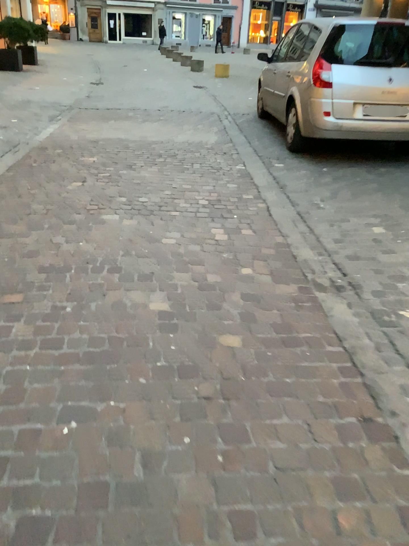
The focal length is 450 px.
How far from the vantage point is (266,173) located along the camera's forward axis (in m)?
4.85

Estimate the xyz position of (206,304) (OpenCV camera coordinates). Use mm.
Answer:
(16, 204, 2443)

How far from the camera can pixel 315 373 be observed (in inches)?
77.8

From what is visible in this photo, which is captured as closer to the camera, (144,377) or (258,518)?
(258,518)

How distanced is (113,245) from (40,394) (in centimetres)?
144

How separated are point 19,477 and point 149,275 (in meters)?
1.43

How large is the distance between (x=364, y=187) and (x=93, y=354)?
11.2 feet

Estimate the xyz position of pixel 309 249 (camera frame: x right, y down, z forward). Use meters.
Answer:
(0.73, -0.12, 3.15)

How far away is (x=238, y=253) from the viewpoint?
3.04 metres

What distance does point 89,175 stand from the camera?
4.56 metres

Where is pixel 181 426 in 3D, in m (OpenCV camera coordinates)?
(-0.08, 0.58, 1.66)

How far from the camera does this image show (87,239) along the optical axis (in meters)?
3.16

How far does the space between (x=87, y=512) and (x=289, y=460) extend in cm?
67

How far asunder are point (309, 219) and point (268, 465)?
2477 mm

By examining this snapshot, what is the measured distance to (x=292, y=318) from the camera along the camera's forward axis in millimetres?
2369

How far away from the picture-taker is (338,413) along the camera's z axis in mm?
1761

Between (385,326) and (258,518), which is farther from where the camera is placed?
(385,326)

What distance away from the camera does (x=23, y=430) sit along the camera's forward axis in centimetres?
162

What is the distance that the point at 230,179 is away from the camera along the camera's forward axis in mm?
4586

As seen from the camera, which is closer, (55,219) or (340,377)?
(340,377)

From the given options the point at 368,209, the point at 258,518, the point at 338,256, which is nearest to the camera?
the point at 258,518

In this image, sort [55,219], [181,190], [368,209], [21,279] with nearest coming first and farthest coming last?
1. [21,279]
2. [55,219]
3. [368,209]
4. [181,190]

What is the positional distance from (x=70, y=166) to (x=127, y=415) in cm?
372
